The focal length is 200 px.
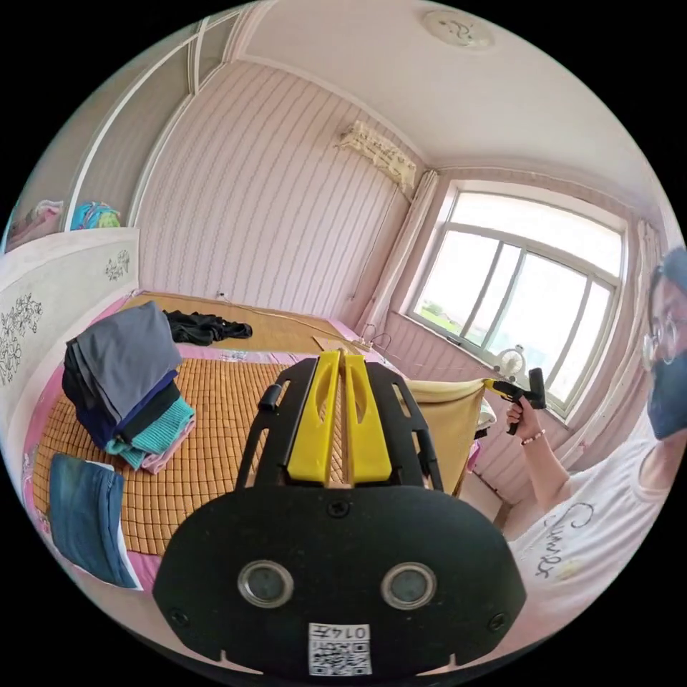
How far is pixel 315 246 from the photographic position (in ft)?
6.769

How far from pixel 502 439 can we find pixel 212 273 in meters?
3.146

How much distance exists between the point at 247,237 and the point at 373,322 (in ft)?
5.997

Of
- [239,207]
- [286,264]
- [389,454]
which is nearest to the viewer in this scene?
[389,454]

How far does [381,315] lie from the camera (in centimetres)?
270.5

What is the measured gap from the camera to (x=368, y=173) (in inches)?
71.28

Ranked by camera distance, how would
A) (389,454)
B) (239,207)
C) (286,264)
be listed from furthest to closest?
1. (286,264)
2. (239,207)
3. (389,454)

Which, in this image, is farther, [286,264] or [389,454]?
[286,264]

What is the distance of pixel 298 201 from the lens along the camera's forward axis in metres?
1.694

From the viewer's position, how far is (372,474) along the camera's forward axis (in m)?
0.060

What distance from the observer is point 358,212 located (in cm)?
206.2

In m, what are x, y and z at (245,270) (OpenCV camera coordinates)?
(-1.040, -0.820, 1.811)

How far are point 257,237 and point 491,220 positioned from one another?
2794 millimetres

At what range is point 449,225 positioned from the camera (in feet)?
7.569

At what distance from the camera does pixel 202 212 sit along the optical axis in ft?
4.171

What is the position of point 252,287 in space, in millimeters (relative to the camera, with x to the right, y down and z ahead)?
(-1007, -672, 1945)

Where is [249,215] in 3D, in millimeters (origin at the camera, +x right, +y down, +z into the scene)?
(-931, -1290, 1534)

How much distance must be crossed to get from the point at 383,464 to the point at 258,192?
223.7 centimetres

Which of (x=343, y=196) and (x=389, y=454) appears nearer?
(x=389, y=454)

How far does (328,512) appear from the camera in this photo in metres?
0.045

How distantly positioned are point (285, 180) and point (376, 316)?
1.953 meters

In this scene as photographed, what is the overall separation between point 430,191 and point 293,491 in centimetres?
313.9

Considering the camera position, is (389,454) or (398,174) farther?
(398,174)
